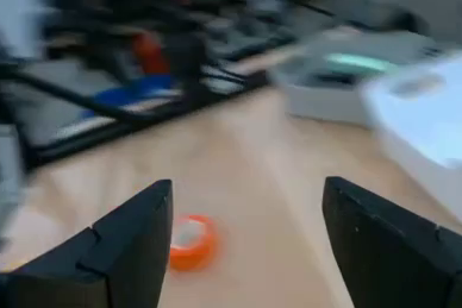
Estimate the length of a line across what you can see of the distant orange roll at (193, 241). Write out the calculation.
Physical size ≈ 5.9 cm
Edge pixels: (193, 215), (193, 269)
Size in pixels = 269 - 215 = 54 px
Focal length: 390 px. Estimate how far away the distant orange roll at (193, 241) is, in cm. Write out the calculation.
Depth = focal length · physical size / size in pixels = 390 · 5.9 / 54 = 42.6 cm
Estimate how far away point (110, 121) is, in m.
0.81
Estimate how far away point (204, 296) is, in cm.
36.6
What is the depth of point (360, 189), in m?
0.10
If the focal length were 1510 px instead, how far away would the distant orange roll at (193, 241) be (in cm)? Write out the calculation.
Depth = focal length · physical size / size in pixels = 1510 · 5.9 / 54 = 165.0 cm
